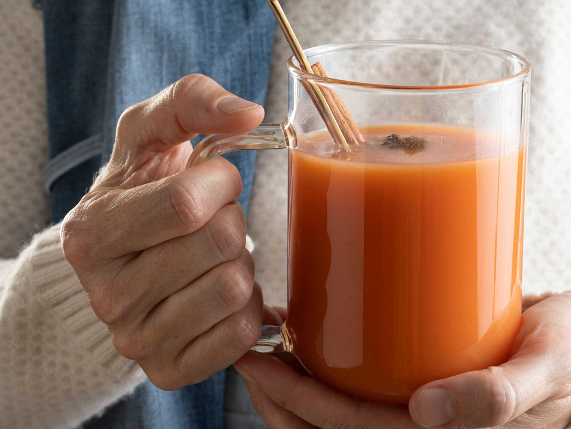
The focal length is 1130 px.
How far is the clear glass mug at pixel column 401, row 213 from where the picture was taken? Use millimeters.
373 mm.
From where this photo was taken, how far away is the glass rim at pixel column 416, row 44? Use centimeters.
42.1 cm.
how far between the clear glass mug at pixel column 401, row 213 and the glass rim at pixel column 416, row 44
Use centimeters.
7.7 cm.
